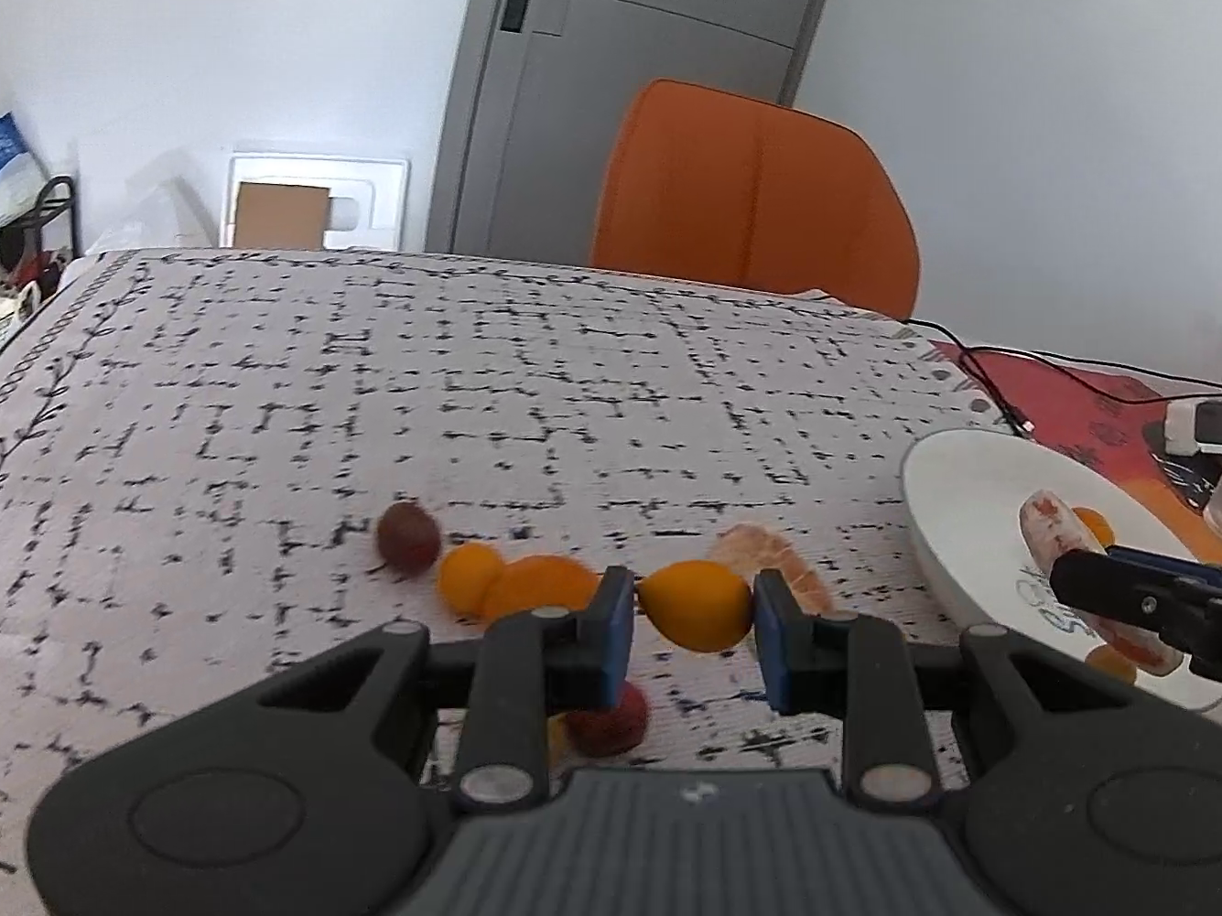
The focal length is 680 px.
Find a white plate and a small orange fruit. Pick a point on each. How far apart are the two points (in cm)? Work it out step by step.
White plate: at (966, 483), depth ≈ 34.3 cm
Small orange fruit: at (696, 603), depth ≈ 14.2 cm
Gap in the image plane ≈ 14.3 cm
Depth gap = 34.3 - 14.2 = 20.1 cm
Straight-line distance = √(gap in the image plane² + depth gap²) = √(14.3² + 20.1²) = 24.7 cm
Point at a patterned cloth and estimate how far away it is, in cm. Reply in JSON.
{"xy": [192, 442], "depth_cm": 23.1}
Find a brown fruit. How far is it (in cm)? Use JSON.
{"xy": [406, 537], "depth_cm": 21.5}
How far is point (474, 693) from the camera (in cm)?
7.6
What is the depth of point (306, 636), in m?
0.185
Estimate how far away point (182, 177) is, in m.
1.229
